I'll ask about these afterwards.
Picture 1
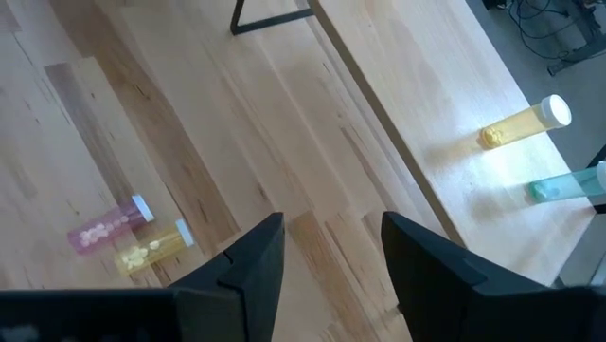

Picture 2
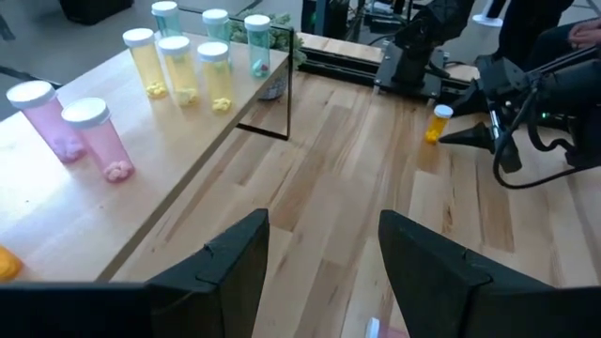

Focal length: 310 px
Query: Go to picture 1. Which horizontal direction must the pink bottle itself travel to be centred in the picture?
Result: Right.
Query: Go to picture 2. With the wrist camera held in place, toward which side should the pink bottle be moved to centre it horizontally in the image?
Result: Right.
